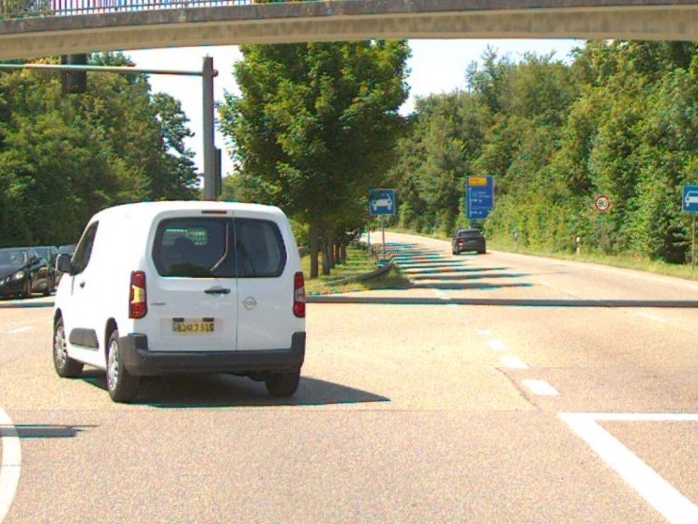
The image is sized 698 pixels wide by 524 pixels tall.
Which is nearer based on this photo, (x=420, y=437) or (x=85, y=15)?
(x=420, y=437)

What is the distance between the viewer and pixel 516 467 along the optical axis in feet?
33.3

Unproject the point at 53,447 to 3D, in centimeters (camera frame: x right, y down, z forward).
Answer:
(-214, 128, 1114)

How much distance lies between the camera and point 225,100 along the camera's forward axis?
4382 cm

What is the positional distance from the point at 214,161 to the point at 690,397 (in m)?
23.9

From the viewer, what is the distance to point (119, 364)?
1431cm

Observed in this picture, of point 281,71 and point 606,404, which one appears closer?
point 606,404

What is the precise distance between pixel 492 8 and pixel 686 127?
23546 mm

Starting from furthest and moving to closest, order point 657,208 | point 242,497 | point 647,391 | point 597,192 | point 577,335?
point 597,192 → point 657,208 → point 577,335 → point 647,391 → point 242,497

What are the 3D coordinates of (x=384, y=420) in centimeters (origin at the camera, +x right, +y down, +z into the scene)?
(30, 127, 1289)

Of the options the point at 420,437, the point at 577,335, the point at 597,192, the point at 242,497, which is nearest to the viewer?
the point at 242,497

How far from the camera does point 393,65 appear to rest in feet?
147

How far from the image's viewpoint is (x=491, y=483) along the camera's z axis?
953cm

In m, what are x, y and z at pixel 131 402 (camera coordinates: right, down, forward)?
(-1.96, 1.20, 13.76)

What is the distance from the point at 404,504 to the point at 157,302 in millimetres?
5210

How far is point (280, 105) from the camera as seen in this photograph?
42.4 meters

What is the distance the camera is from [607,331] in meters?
24.1

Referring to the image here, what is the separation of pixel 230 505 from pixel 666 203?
177 feet

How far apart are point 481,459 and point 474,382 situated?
5750 mm

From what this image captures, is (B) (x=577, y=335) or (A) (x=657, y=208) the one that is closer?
(B) (x=577, y=335)

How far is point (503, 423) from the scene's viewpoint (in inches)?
496

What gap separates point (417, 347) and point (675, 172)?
39.0m

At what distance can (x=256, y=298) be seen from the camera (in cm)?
1372
